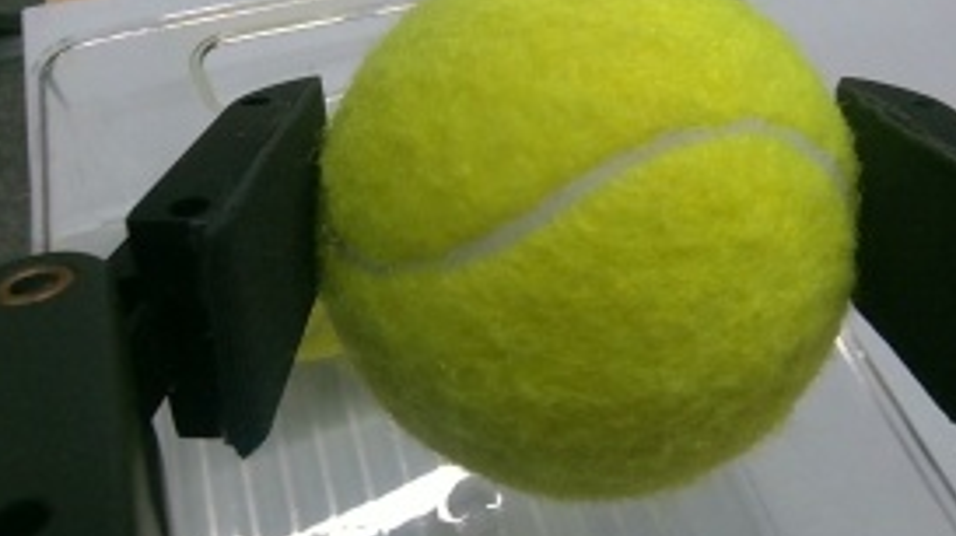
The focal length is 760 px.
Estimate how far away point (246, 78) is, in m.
0.288
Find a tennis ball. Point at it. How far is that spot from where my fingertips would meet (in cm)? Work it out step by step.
Where the fingertips would meet: at (562, 163), depth ≈ 10.8 cm
Tennis ball: at (586, 236), depth ≈ 6.1 cm
Ahead = object depth − fingertip depth = 6.1 − 10.8 = -4.7 cm
Right of the fingertips ≈ 0.0 cm
Down from the fingertips ≈ 0.8 cm
Distance = √(ahead² + right² + down²) = √((-4.7)² + 0.0² + 0.8²) = 4.8 cm
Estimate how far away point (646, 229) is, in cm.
6.1
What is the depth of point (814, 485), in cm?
21.6
